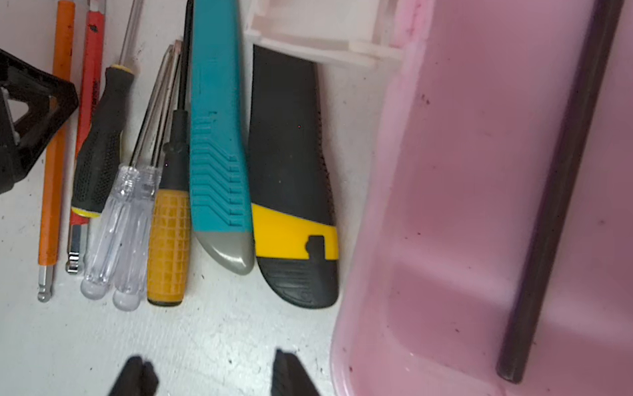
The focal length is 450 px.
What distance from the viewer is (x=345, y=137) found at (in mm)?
229

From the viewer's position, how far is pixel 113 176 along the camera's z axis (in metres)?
0.241

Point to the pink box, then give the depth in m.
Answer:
[455, 141], 0.217 m

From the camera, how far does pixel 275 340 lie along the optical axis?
23.5 cm

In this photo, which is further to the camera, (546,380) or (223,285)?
(223,285)

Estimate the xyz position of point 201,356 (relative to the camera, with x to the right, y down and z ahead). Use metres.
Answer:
(-0.062, 0.078, 0.243)

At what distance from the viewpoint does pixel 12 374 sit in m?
0.268

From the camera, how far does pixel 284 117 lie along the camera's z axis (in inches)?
8.59

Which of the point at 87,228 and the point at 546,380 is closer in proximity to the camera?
the point at 546,380

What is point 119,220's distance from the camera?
0.790ft

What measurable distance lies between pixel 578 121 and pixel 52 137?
0.817 feet

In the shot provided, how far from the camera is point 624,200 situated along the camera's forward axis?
0.673 ft

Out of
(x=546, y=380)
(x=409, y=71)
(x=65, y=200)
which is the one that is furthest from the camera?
(x=65, y=200)

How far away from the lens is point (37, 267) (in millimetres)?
266

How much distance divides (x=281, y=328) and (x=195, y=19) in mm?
160

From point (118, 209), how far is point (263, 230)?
0.290 ft

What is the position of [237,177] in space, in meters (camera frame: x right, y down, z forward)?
(-0.041, -0.009, 0.225)

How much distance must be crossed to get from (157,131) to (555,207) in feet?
0.623

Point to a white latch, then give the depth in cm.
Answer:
(322, 2), 15.5 cm
